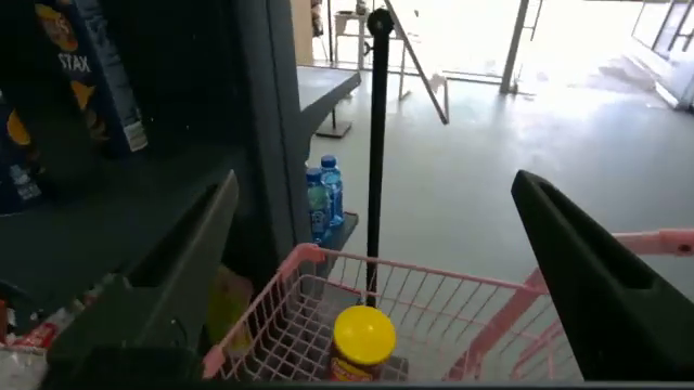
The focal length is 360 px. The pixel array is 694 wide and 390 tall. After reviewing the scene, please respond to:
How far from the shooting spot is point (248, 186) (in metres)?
0.60

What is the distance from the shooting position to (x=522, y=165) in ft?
7.45

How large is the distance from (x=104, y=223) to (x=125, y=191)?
5.3 centimetres

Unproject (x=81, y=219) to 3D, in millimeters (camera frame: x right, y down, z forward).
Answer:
(-287, 26, 379)

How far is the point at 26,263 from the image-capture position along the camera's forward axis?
1.062 feet

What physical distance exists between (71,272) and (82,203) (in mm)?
96

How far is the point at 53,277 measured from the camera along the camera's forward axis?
1.084 ft

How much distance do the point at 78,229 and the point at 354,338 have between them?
349mm

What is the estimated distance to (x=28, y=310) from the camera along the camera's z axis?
31.5 centimetres

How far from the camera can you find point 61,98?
0.45 m

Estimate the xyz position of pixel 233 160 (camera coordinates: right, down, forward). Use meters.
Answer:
(-0.175, -0.053, 0.548)

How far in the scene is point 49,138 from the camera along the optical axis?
43.1cm

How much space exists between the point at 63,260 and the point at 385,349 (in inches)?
14.96

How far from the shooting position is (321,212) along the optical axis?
0.91 metres

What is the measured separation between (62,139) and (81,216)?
0.445 ft

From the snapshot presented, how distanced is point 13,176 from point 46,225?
2.81 inches

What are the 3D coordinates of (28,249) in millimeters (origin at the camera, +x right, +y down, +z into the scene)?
(-304, 52, 334)

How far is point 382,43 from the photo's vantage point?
0.62 m
